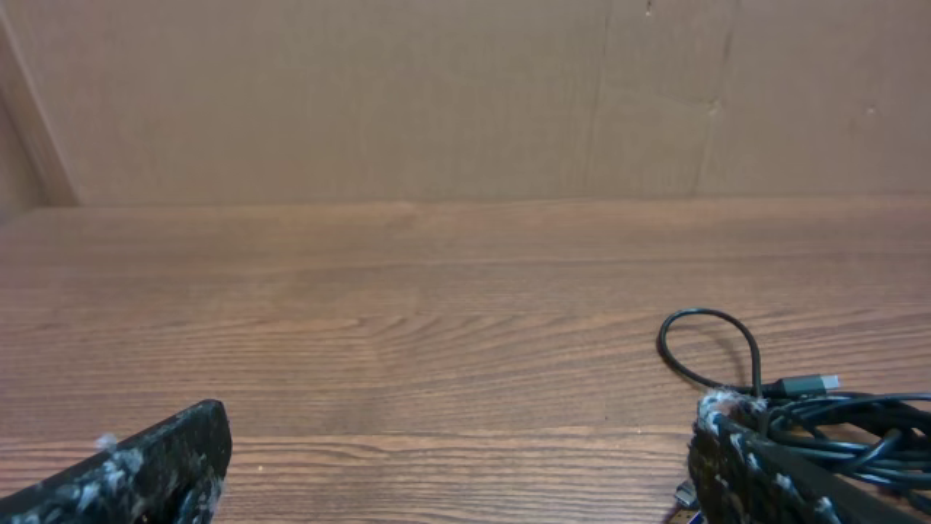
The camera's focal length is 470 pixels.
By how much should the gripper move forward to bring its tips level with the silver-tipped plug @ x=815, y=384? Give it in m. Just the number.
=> 0.15
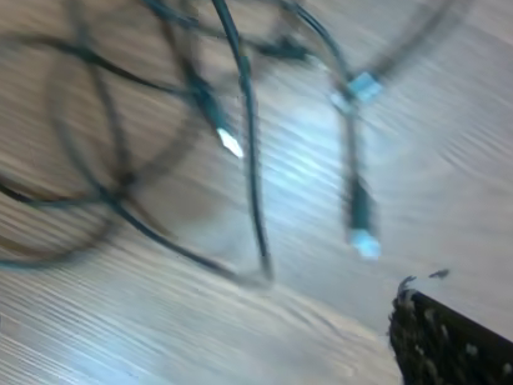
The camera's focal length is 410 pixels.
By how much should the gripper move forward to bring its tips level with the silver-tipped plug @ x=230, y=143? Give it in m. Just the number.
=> 0.18
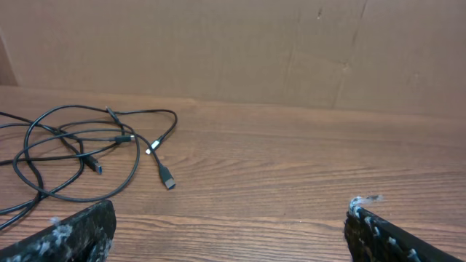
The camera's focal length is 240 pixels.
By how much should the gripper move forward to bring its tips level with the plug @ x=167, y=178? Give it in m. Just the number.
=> 0.20
